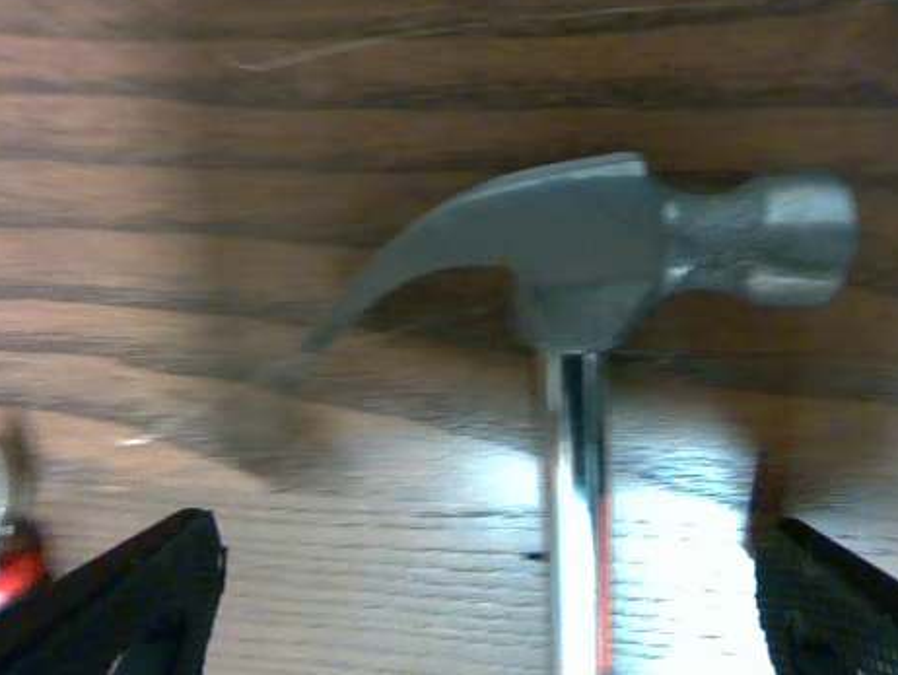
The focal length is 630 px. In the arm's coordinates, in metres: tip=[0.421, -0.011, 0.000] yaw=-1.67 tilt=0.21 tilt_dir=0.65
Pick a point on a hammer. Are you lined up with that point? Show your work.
Hammer: at (607, 240)
Spot straight below the gripper: (495, 510)
Error right in the picture ≈ 0.014 m
Error up in the picture ≈ 0.048 m
Picture right, in the arm's axes = (cos(yaw), sin(yaw)) = (cos(-1.67), sin(-1.67)) = (-0.099, -0.995)
Picture up, in the arm's axes = (-sin(yaw), cos(yaw)) = (0.995, -0.099)
Move = error right · picture right + error up · picture up = 0.014 · (-0.099, -0.995) + 0.048 · (0.995, -0.099) = (0.046, -0.019) m
New position = tip + move = (0.421, -0.011) + (0.046, -0.019) = (0.467, -0.030) m
Length of the move = √(0.046² + (-0.019)²) = 0.050 m
Lined up (within 0.02 m)? 0.050 ≥ 0.02, so no
